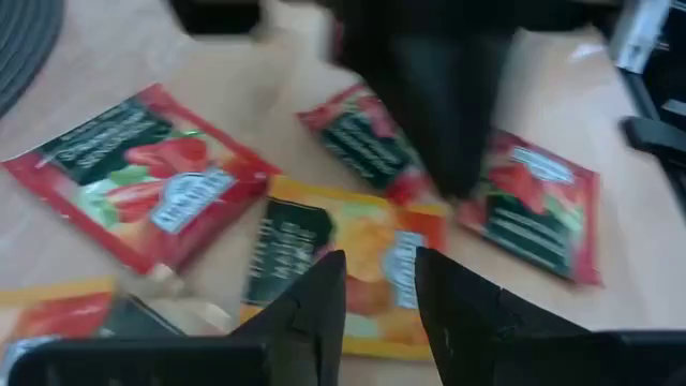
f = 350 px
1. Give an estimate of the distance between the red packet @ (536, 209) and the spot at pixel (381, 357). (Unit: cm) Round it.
10
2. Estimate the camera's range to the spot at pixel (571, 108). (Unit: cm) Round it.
23
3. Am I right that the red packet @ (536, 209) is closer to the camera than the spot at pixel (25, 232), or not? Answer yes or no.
No.
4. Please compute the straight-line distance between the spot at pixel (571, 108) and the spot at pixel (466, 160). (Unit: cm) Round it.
17
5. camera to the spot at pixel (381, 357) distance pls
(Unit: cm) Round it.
12
